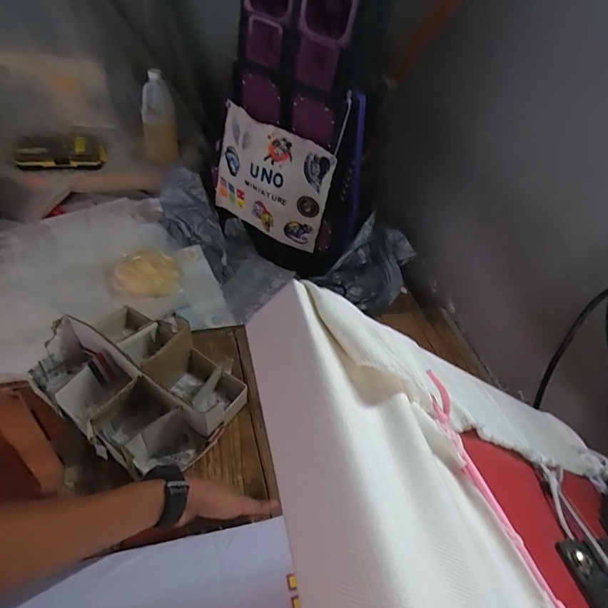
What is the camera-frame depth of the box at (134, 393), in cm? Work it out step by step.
Edges: (64, 315), (204, 454)
True span across the view: about 32.5 cm
Span in the image = sqrt((204 - 64)^2 + (454 - 315)^2) = 197 px
Focal length: about 410 px
Distance = focal length * true span / span in the image = 410 * 32.5 / 197 = 67.6 cm
